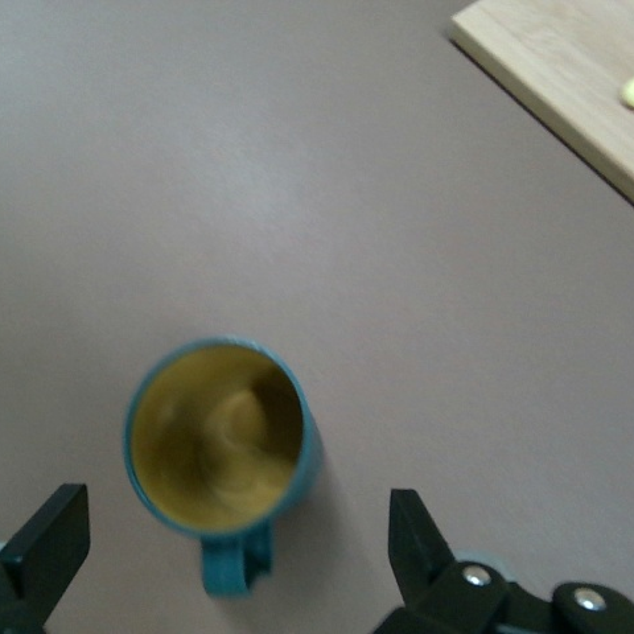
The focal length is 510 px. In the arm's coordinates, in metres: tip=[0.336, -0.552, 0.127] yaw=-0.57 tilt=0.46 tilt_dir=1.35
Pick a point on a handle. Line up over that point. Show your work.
Handle: pixel (237, 560)
Going straight down, the gripper lands at: (294, 510)
Error right in the image ~ -0.014 m
Error up in the image ~ -0.019 m
Image right, in the arm's axes = (cos(yaw), sin(yaw)) = (cos(-0.57), sin(-0.57)) = (0.842, -0.540)
Image up, in the arm's axes = (-sin(yaw), cos(yaw)) = (0.540, 0.842)
Move = error right * image right + error up * image up = -0.014 * (0.842, -0.540) + (-0.019) * (0.540, 0.842) = (-0.022, -0.008) m
Target = tip + move = (0.336, -0.552) + (-0.022, -0.008) = (0.314, -0.560) m
Distance to move = sqrt((-0.022)**2 + (-0.008)**2) = 0.023 m
Lined up already (within 0.02 m)? 0.023 >= 0.02, so no
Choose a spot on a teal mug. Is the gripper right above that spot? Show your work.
Teal mug: pixel (222, 443)
Going straight down, the gripper lands at: (294, 510)
Error right in the image ~ -0.042 m
Error up in the image ~ 0.038 m
Image right, in the arm's axes = (cos(yaw), sin(yaw)) = (cos(-0.57), sin(-0.57)) = (0.842, -0.540)
Image up, in the arm's axes = (-sin(yaw), cos(yaw)) = (0.540, 0.842)
Move = error right * image right + error up * image up = -0.042 * (0.842, -0.540) + 0.038 * (0.540, 0.842) = (-0.015, 0.055) m
Target = tip + move = (0.336, -0.552) + (-0.015, 0.055) = (0.321, -0.497) m
Distance to move = sqrt((-0.015)**2 + 0.055**2) = 0.057 m
Lined up (within 0.02 m)? 0.057 >= 0.02, so no
